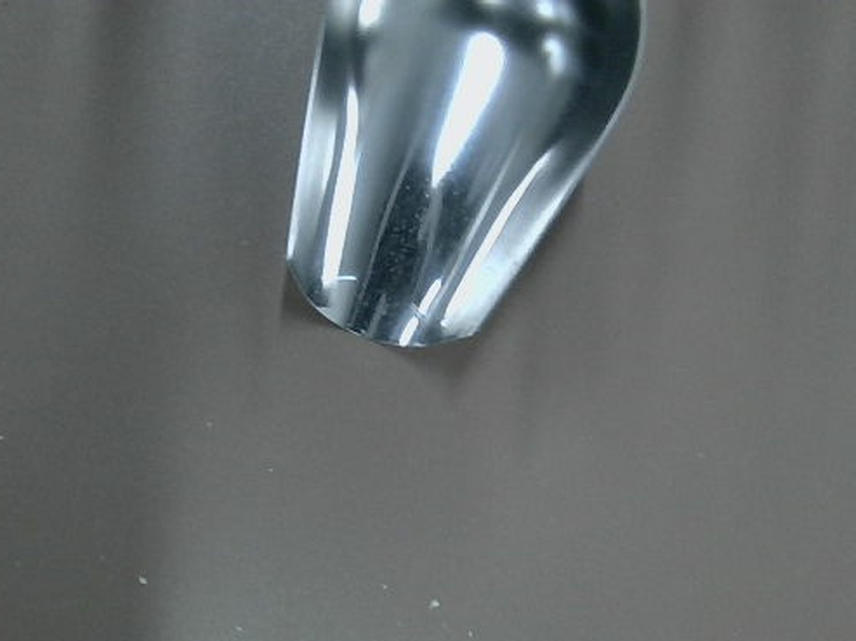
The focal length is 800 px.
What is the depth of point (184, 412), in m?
0.277
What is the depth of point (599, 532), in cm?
29.5
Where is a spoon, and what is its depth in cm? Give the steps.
Position in the image: (460, 113)
Opposite edges: (302, 140), (579, 182)
Apparent span = √((579 − 302)² + (182 − 140)²) = 280 px
Real span ≈ 9.2 cm
Distance from the camera = focal length × real span / apparent span = 800 × 9.2 / 280 = 26.3 cm
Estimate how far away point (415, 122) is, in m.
0.255
